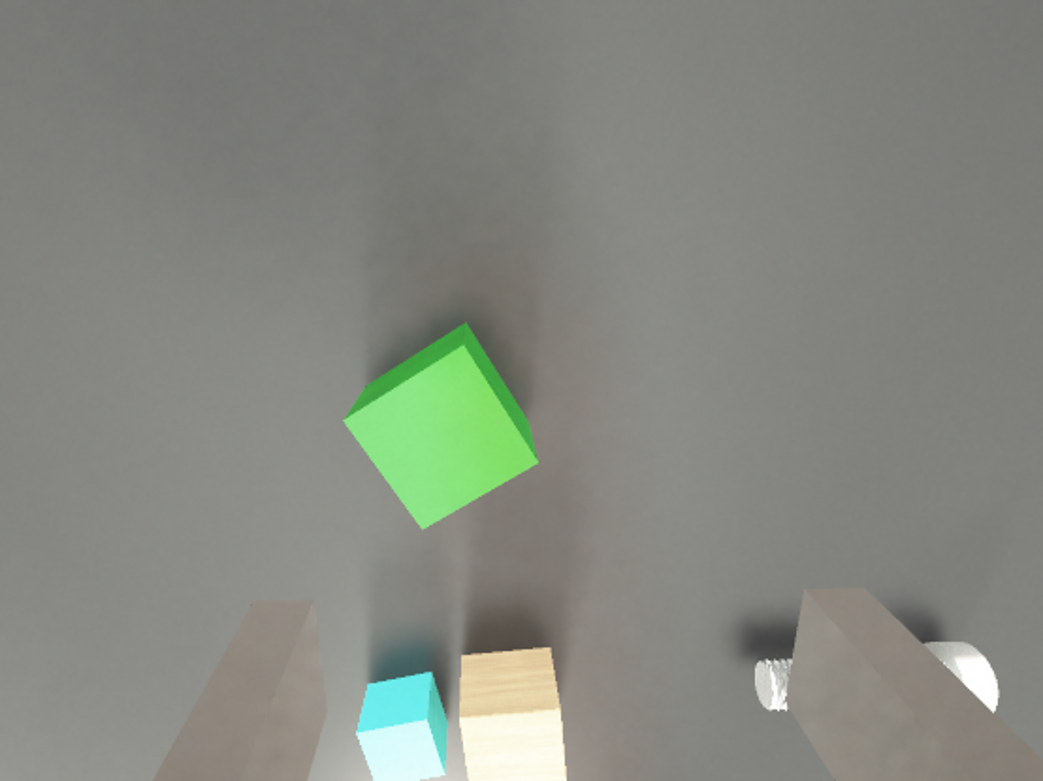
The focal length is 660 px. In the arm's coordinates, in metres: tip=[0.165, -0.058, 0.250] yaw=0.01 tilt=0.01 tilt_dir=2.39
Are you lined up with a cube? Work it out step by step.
Cube: at (443, 428)
Where the gripper would land: (506, 372)
Offset right in the picture: about -0.021 m
Offset up in the picture: about -0.007 m
Picture right, in the arm's axes = (cos(yaw), sin(yaw)) = (cos(0.01), sin(0.01)) = (1.000, 0.010)
Picture up, in the arm's axes = (-sin(yaw), cos(yaw)) = (-0.010, 1.000)
Move = offset right * picture right + offset up * picture up = -0.021 * (1.000, 0.010) + (-0.007) * (-0.010, 1.000) = (-0.021, -0.007) m
Target = tip + move = (0.165, -0.058) + (-0.021, -0.007) = (0.144, -0.065) m
Distance to move = sqrt((-0.021)^2 + (-0.007)^2) = 0.022 m
Lined up (within 0.02 m)? 0.022 >= 0.02, so no
